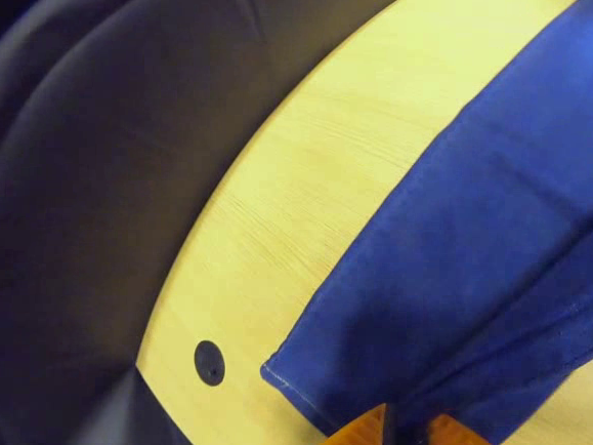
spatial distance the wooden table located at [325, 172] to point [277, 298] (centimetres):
13.7
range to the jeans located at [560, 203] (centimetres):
17.2
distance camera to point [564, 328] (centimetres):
13.5
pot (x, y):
No pot in view
